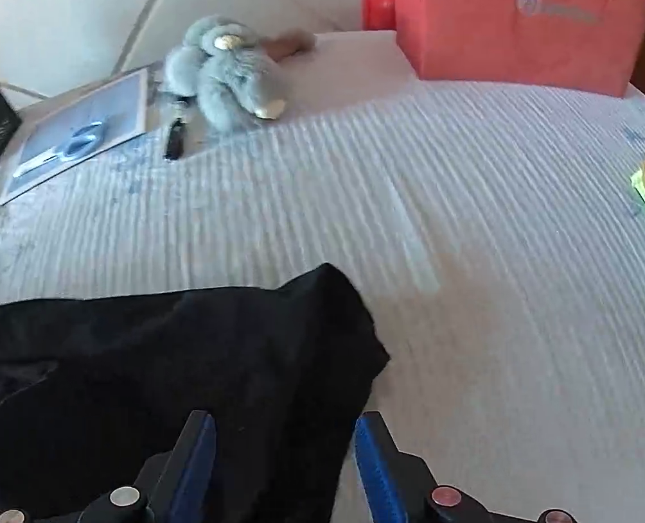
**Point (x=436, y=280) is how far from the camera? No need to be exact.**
Approximately 233 mm.

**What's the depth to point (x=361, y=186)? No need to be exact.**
Approximately 280 mm.

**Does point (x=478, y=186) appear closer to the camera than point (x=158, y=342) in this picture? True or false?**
False.

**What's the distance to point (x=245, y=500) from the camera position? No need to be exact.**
Approximately 151 mm.

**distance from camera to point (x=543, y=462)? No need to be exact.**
Approximately 166 mm.

